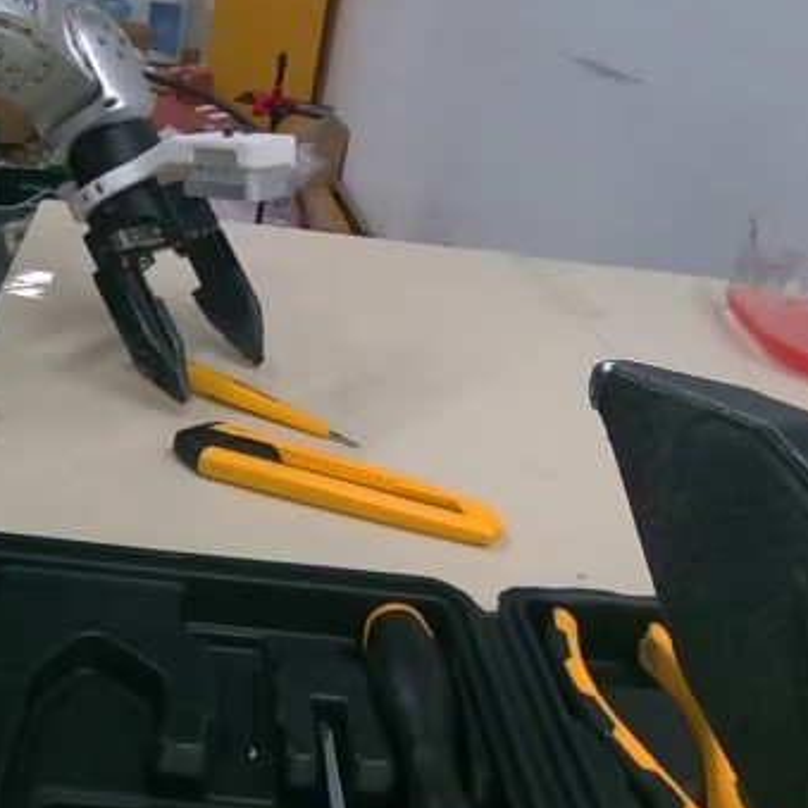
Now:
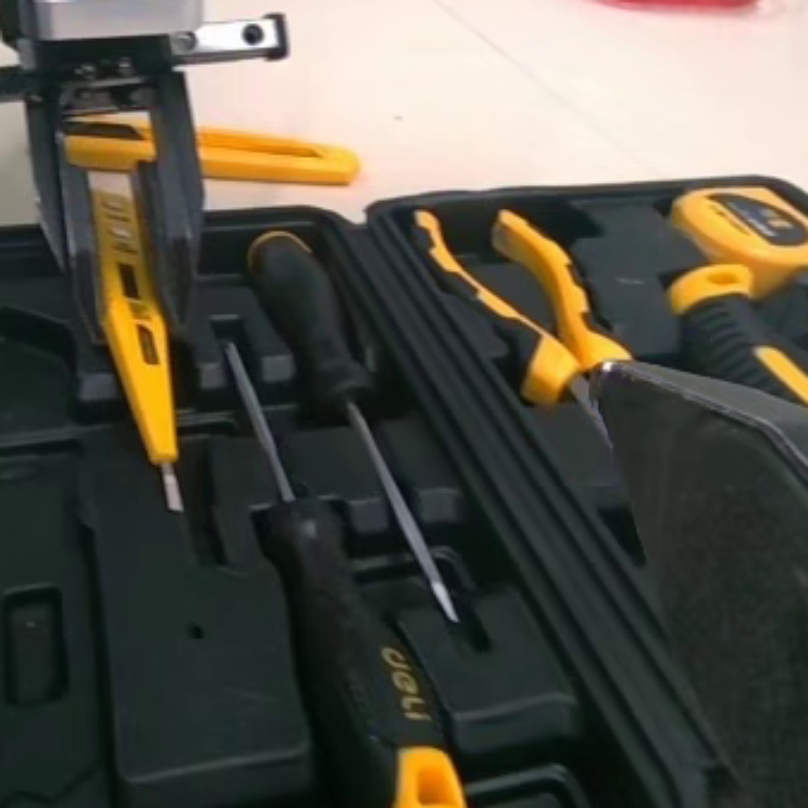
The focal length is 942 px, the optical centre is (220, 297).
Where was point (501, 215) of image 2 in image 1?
[651, 628]
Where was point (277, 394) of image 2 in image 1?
[370, 806]
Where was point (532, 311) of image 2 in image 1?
[676, 765]
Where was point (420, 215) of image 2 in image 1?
[558, 614]
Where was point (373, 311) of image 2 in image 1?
[490, 726]
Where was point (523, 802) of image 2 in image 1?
out of view
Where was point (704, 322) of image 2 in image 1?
out of view
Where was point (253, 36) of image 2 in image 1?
moved
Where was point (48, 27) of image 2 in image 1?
moved
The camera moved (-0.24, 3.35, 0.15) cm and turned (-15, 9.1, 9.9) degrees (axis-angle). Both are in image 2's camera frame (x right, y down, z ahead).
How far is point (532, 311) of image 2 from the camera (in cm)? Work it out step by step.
In image 1: (676, 765)
Lens distortion: small
With the camera's turn undone = (676, 765) rotated by (15, -9.1, -9.9) degrees = (520, 410)
Disparity in y = 410 - 311 = 99 px
Pixels from centre = 410 - 297 = 113 px
Depth = (focal length × move down - pixels from centre × move ahead) / disparity = (942 × 3.35 - 113 × 0.15) / 99 = (3155.7 - 16.95) / 99 = 3138.75 / 99 = 31.7 cm
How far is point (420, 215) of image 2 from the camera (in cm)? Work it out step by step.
In image 1: (558, 614)
Lens distortion: small
With the camera's turn undone = (558, 614) rotated by (15, -9.1, -9.9) degrees = (411, 305)
Disparity in y = 305 - 215 = 90 px
Pixels from centre = 305 - 297 = 8 px
Depth = (focal length × move down - pixels from centre × move ahead) / disparity = (942 × 3.35 - 8 × 0.15) / 90 = (3155.7 - 1.2) / 90 = 3154.5 / 90 = 35.0 cm
